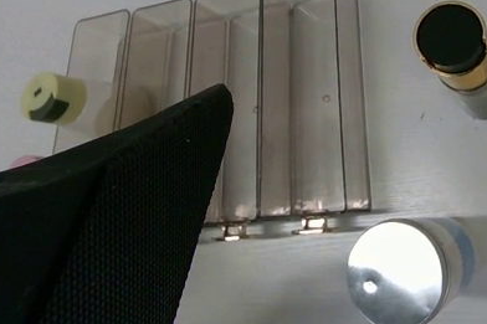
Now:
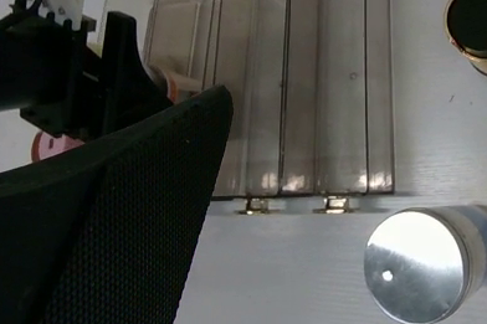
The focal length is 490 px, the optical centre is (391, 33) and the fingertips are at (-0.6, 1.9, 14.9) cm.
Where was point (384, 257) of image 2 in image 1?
[366, 268]
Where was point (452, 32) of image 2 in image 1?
[422, 50]
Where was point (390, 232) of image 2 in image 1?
[371, 243]
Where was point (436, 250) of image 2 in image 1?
[416, 258]
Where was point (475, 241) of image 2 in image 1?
[452, 249]
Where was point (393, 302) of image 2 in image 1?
[376, 310]
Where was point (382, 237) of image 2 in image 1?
[362, 250]
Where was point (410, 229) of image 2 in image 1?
[391, 238]
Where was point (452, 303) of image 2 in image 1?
[433, 307]
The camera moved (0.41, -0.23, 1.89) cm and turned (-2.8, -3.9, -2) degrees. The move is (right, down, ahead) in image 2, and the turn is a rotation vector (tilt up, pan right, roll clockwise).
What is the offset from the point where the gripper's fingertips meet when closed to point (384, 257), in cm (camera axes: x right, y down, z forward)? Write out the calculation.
Same point in image 1: (366, 268)
Lens distortion: small
With the camera's turn undone = (366, 268) rotated by (2.8, 3.9, 2) degrees = (392, 238)
Parallax in y = 238 - 257 = -19 px
Pixels from centre = 238 - 33 = 205 px
Depth = (focal length × move down - pixels from centre × move ahead) / parallax = (490 × (-0.23) - 205 × 1.89) / (-19) = (-112.7 - 387.45) / (-19) = -500.15 / (-19) = 26.3 cm
Right of the camera = (x - centre x) × depth / focal length = (384 - 391) × 26.3 / 490 = -0.4 cm
Down from the camera = (y - centre y) × depth / focal length = (257 - 33) × 26.3 / 490 = 12.0 cm
Offset = (right, down, depth) - fingertips = (-0.4, 12.0, 26.3) - (-0.6, 1.9, 14.9) = (0.2, 10.1, 11.4) cm
Would the fingertips close on that exact spot? no
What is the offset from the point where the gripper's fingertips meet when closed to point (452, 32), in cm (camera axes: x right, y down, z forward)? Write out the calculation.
Same point in image 1: (422, 50)
Lens distortion: small
With the camera's turn undone = (422, 50) rotated by (2.8, 3.9, 2) degrees = (455, 28)
Parallax in y = 28 - 32 = -4 px, too small to triangulate
Depth by eye ≈ 26.8 cm
Right of the camera = (x - centre x) × depth / focal length = (452 - 391) × 26.8 / 490 = 3.3 cm
Down from the camera = (y - centre y) × depth / focal length = (32 - 33) × 26.8 / 490 = -0.1 cm
Offset = (right, down, depth) - fingertips = (3.3, -0.1, 26.8) - (-0.6, 1.9, 14.9) = (3.9, -2.0, 11.9) cm
Would the fingertips close on that exact spot? no
